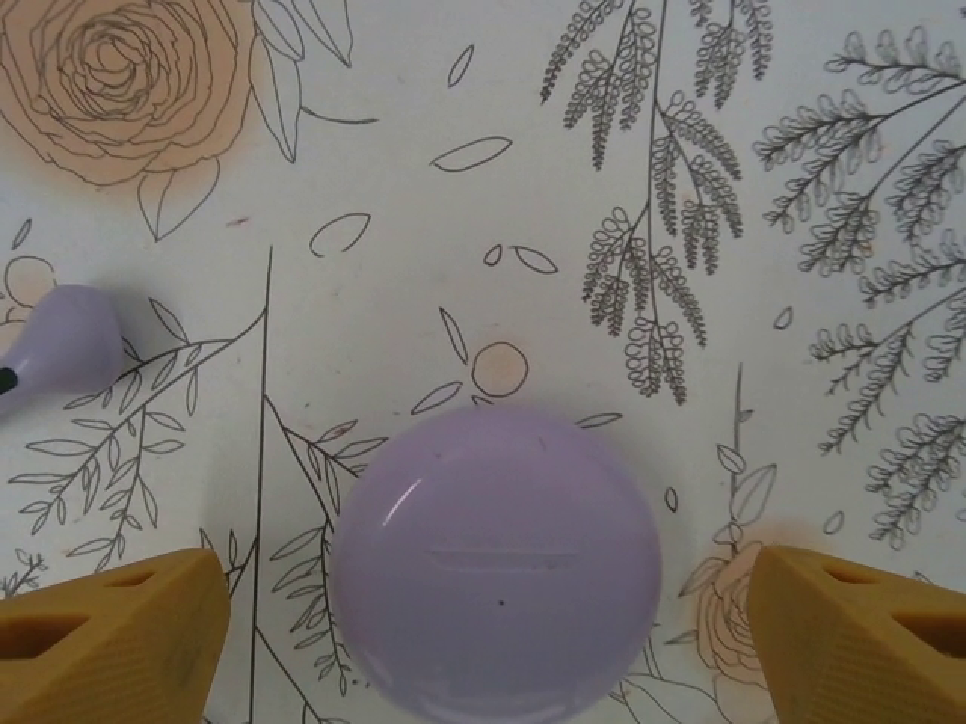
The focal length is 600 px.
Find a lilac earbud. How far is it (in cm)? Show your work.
Location: (61, 346)
Opposite edges: (41, 300), (66, 392)
Size in pixels = √((66 - 41)² + (392 - 300)²) = 95 px
Physical size ≈ 1.4 cm
Depth = focal length · physical size / size in pixels = 600 · 1.4 / 95 = 8.8 cm
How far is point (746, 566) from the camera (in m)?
0.105
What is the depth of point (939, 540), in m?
0.106
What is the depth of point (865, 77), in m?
0.097
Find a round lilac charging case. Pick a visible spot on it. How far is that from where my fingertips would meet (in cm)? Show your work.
Where the fingertips would meet: pixel (488, 577), depth ≈ 9.4 cm
Round lilac charging case: pixel (495, 560), depth ≈ 8.3 cm
Ahead = object depth - fingertip depth = 8.3 - 9.4 = -1.1 cm
Right of the fingertips ≈ 0.1 cm
Down from the fingertips ≈ -0.6 cm
Distance = √(ahead² + right² + down²) = √((-1.1)² + 0.1² + (-0.6)²) = 1.3 cm
